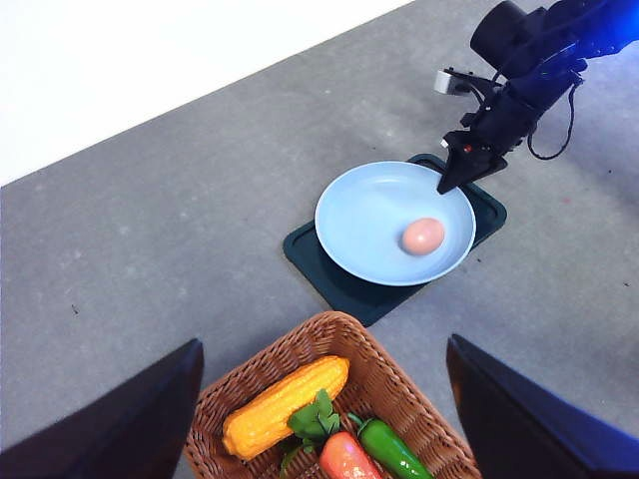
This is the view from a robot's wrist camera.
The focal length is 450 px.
[request] how far away is the spot at (306, 226) from the camera in this shot
[reply] 616 mm
[request] Which sits closer to the camera, the spot at (594, 196) or the spot at (343, 85), in this frame?
[reply] the spot at (594, 196)
[request] Work out how far the spot at (590, 209) is from the camera's viewpoint.
[reply] 614 mm
[request] please estimate depth for the spot at (42, 437)
[reply] 77 mm
[request] Find out if the spot at (491, 375) is farther than 160 mm from the camera
Write 1 for yes and 0 for no.
[reply] 0
[request] Is the spot at (164, 425) nearer than 200 mm to the camera or not? Write 1 for yes and 0 for no.
[reply] 1
[request] Taking depth into account, what's the distance between the spot at (343, 85) and the spot at (306, 226)?
[reply] 327 mm
